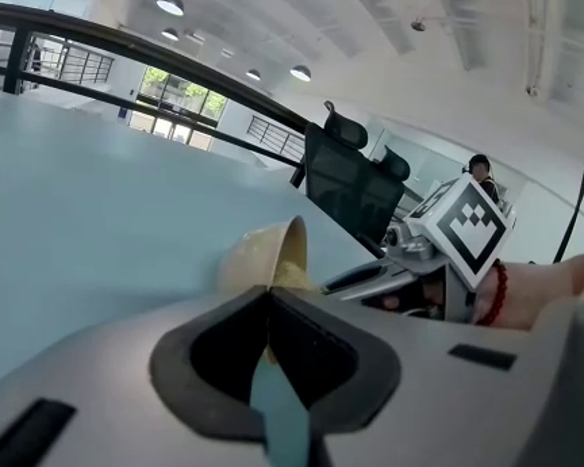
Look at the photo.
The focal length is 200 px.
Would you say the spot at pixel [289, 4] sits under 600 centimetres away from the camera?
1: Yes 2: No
1

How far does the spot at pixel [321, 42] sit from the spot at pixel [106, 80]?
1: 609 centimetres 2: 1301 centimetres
1

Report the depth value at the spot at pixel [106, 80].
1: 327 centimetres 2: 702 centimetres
1

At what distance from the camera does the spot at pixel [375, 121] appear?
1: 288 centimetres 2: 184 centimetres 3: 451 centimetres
3

